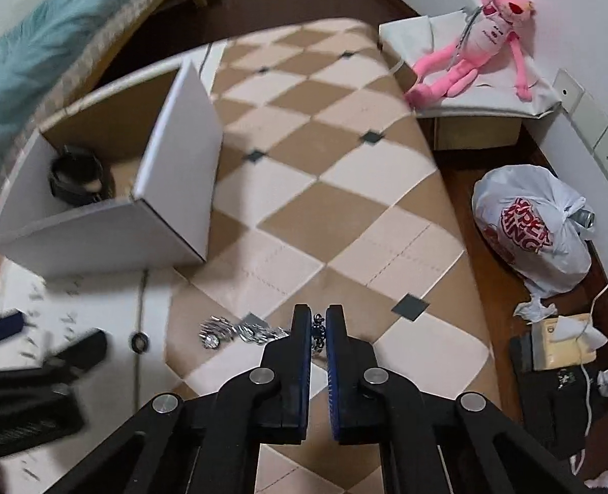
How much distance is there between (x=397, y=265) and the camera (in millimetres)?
160

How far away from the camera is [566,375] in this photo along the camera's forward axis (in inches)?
15.87

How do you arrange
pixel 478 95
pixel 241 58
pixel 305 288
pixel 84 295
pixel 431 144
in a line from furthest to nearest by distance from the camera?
pixel 431 144, pixel 478 95, pixel 241 58, pixel 84 295, pixel 305 288

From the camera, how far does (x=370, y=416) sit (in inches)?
2.52

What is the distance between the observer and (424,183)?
0.179m

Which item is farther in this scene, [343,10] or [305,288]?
[343,10]

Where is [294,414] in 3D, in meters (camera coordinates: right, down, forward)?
(-0.003, 0.038, 0.064)

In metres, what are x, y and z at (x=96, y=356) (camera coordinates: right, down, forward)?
(-0.108, 0.058, 0.130)

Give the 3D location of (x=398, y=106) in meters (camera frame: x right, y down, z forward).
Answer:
(0.071, -0.106, 0.213)

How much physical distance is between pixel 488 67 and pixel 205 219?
2.428ft

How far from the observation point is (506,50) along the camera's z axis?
500 mm

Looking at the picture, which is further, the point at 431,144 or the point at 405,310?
the point at 431,144

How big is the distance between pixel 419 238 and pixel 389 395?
0.379 ft

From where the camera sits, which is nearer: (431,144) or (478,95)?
(478,95)

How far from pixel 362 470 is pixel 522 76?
29.46 inches

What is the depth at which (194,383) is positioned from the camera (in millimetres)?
151

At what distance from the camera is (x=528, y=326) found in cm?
49.1

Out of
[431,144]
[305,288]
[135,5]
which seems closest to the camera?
[305,288]

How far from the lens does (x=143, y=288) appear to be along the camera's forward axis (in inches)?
7.22

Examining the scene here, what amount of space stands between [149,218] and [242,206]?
7.1 centimetres

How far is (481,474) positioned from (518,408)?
60.3 centimetres

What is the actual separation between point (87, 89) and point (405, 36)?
2.877 feet

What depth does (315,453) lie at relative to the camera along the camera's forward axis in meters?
0.126
